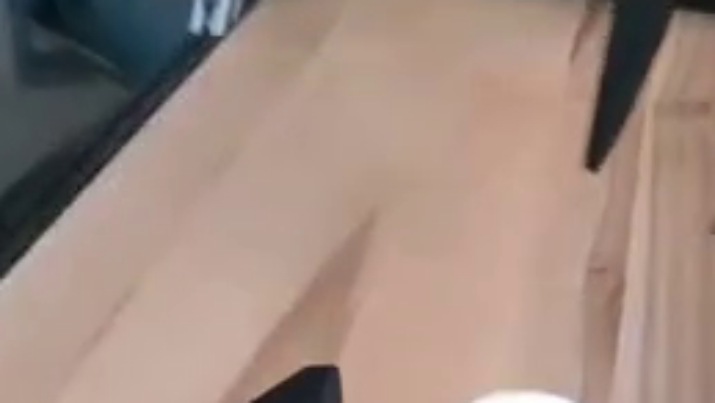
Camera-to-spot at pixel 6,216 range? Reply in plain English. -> It's about 0.385 m away.
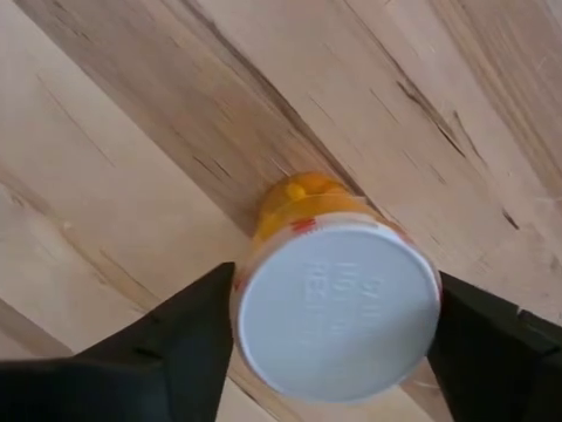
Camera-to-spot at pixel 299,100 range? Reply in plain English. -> It's about 0.133 m away.
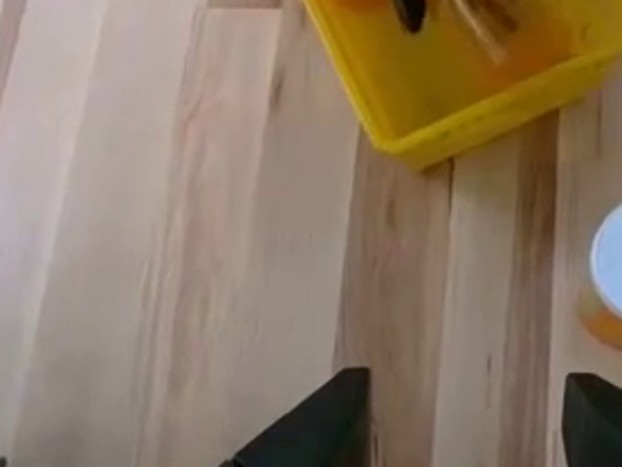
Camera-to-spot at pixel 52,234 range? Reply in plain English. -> It's about 0.351 m away.
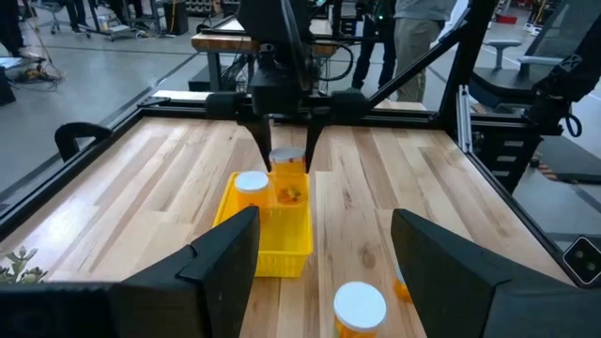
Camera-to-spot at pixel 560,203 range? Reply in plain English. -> It's about 1.953 m away.
